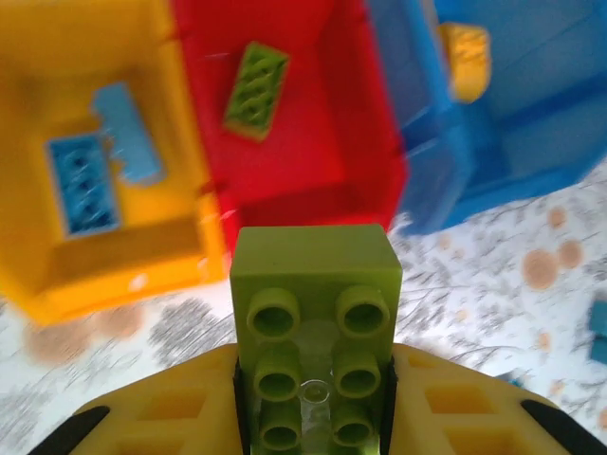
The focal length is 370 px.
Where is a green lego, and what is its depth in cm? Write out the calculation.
Position in the image: (317, 289)
Endpoints: (238, 342), (392, 338)
Apparent span = √((392 − 238)² + (342 − 338)²) = 154 px
Real span ≈ 3.0 cm
Distance from the camera = focal length × real span / apparent span = 370 × 3.0 / 154 = 7.2 cm
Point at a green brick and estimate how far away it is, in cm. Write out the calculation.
Position in the image: (256, 94)
Endpoints: (243, 135), (270, 47)
Apparent span = √((270 − 243)² + (135 − 47)²) = 92 px
Real span ≈ 6.7 cm
Distance from the camera = focal length × real span / apparent span = 370 × 6.7 / 92 = 26.9 cm
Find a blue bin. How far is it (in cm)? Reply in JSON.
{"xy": [524, 142], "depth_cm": 32.0}
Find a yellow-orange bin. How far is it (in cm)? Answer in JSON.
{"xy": [66, 47], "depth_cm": 22.9}
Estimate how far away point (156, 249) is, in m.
0.266
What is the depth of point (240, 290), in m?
0.067
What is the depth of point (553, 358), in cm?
34.8
